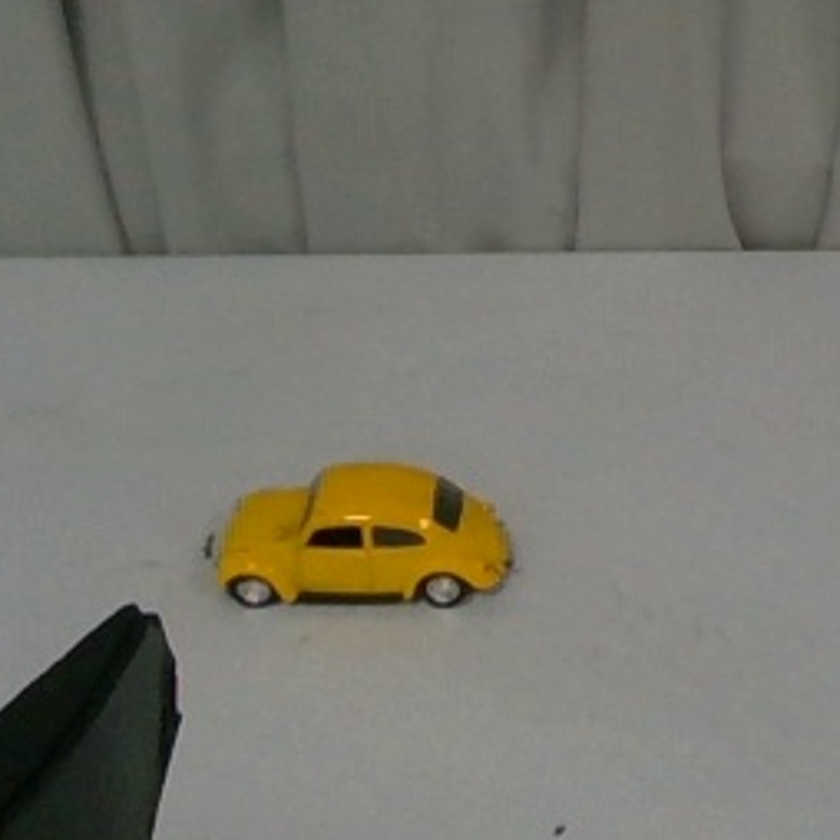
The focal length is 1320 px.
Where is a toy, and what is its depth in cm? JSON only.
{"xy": [385, 534], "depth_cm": 43.7}
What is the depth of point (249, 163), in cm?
63.9
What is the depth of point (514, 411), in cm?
56.1
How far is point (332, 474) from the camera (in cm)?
45.6
